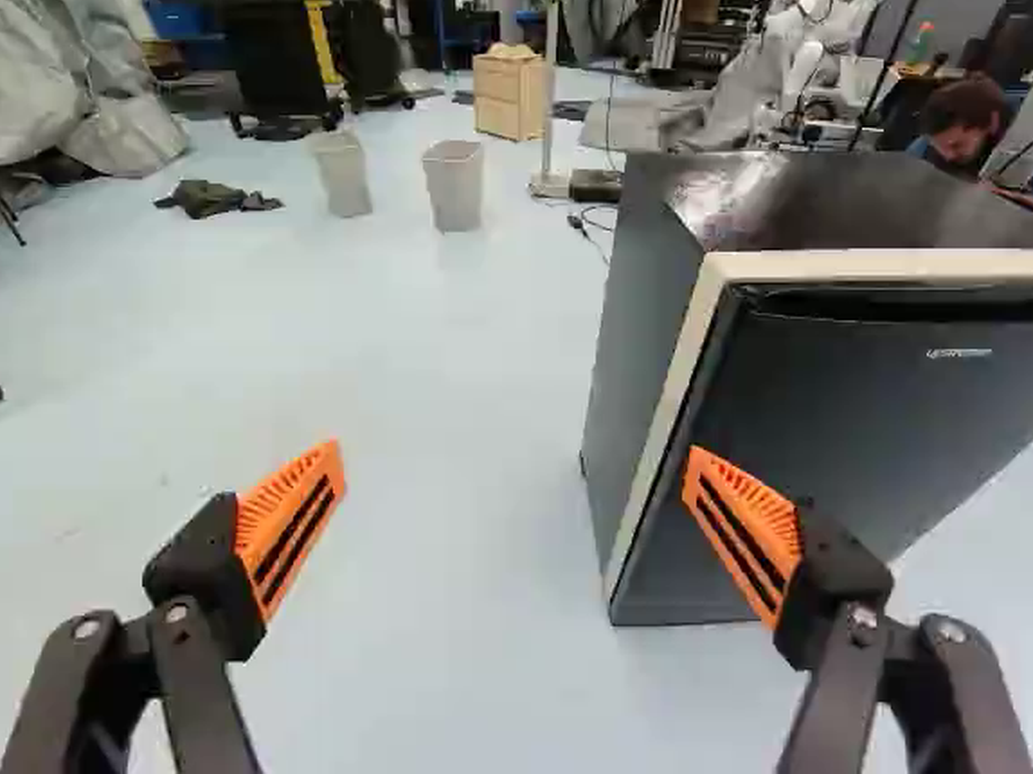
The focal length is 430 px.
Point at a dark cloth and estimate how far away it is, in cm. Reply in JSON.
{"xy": [215, 198], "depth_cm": 236.7}
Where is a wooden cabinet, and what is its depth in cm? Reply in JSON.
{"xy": [510, 96], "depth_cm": 323.5}
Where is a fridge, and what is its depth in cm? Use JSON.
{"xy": [898, 434], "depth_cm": 47.5}
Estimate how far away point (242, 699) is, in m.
0.728
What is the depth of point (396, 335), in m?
1.544
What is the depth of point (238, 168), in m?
3.011
